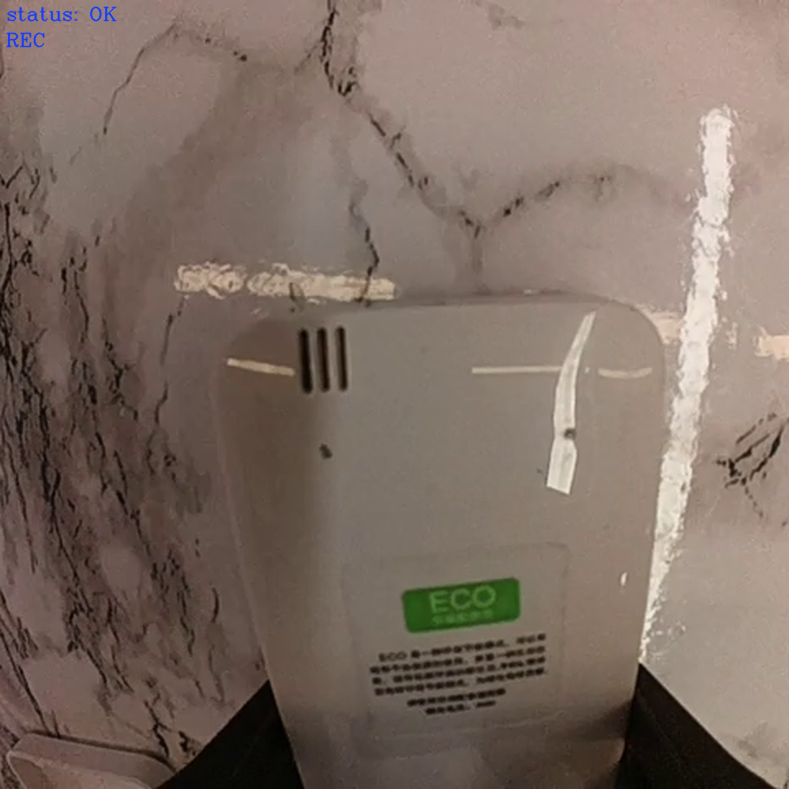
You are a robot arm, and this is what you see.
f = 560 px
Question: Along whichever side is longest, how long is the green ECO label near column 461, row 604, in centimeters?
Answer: About 1.4cm.

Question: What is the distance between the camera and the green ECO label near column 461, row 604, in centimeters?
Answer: About 6.5cm.

